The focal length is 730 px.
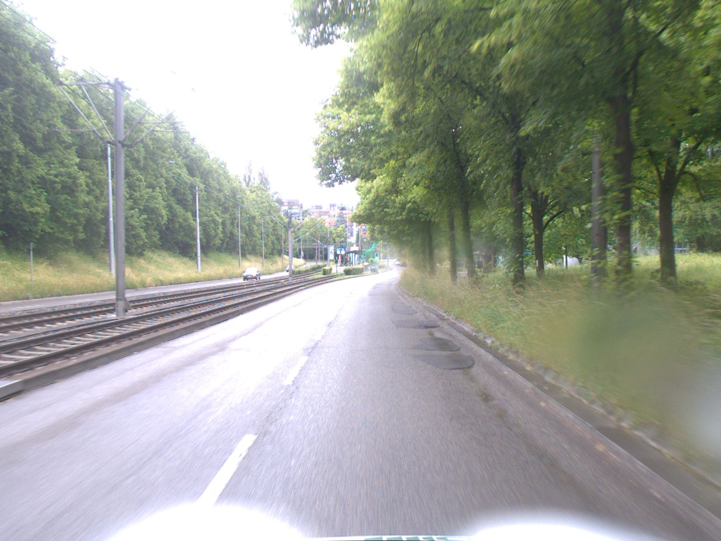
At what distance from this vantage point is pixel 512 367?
10728 mm

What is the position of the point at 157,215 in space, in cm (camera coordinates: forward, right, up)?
(7253, -2002, 522)

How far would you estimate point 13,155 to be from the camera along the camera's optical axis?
45.0 m

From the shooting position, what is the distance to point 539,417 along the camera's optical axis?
7.66 metres

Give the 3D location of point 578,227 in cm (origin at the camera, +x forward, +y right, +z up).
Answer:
(4480, 1356, 255)

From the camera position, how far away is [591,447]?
251 inches

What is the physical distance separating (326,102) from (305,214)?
187 ft

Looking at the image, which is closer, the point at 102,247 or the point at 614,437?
the point at 614,437

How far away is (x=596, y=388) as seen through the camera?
7.95m

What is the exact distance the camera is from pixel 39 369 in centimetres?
1109

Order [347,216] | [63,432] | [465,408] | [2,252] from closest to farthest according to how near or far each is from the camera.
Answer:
[63,432] < [465,408] < [347,216] < [2,252]

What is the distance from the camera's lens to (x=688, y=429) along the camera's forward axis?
18.7 feet

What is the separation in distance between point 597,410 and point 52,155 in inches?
1991

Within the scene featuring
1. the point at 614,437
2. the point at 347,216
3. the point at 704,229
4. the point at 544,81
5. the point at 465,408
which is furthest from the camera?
the point at 704,229

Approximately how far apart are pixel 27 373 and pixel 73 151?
4560cm

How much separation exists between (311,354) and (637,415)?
729 cm

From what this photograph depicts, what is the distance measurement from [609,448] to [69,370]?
292 inches

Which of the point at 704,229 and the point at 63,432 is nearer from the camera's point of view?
the point at 63,432

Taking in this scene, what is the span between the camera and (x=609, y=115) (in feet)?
33.2

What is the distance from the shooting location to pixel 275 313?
976 inches

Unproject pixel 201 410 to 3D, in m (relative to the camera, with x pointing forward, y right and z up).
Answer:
(7.96, -1.72, -1.45)

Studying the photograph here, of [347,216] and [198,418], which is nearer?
[198,418]

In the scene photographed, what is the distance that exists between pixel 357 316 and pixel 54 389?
1458 cm
